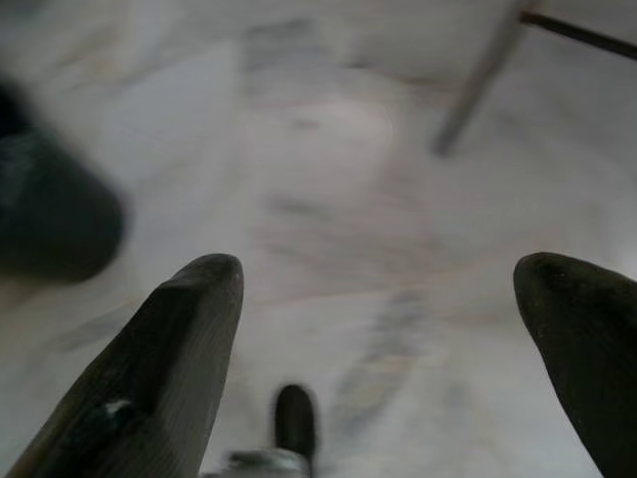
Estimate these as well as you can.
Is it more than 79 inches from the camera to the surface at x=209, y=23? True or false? false
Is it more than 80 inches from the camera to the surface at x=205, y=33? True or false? false
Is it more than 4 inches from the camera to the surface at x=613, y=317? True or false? false
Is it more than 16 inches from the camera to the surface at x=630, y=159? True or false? true
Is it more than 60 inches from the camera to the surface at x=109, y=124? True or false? false
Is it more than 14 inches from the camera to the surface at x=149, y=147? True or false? true
